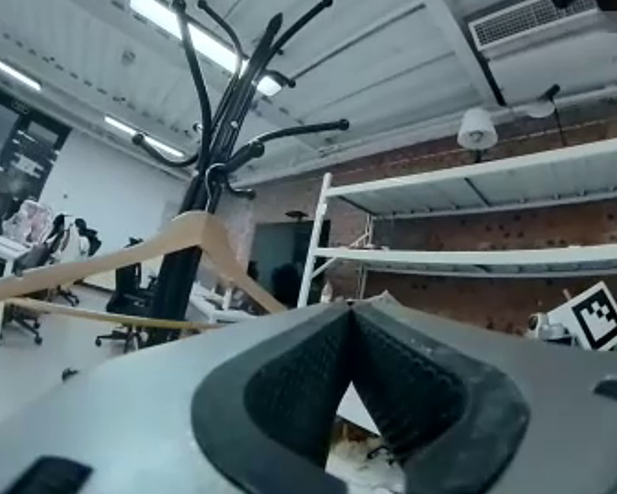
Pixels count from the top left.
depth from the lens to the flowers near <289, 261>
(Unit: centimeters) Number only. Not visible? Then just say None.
None
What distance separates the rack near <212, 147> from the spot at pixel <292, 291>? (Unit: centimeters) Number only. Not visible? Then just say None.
198
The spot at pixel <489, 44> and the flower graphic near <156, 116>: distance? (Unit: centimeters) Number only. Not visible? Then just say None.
None
